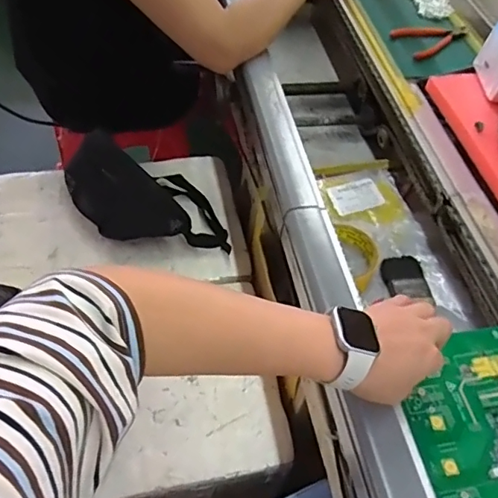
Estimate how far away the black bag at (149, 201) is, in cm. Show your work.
Edges: (67, 163), (228, 253)
Physical size across the view ≈ 30.3 cm
Size in pixels = √((228 − 67)² + (253 − 163)²) = 184 px
Focal length ≈ 510 px
Distance = focal length × physical size ÷ size in pixels = 510 × 30.3 ÷ 184 = 84.0 cm
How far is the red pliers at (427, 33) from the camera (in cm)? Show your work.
Edges: (389, 35), (465, 35)
Physical size across the view ≈ 12.5 cm
Size in pixels = 465 − 389 = 76 px
Distance = focal length × physical size ÷ size in pixels = 510 × 12.5 ÷ 76 = 83.9 cm
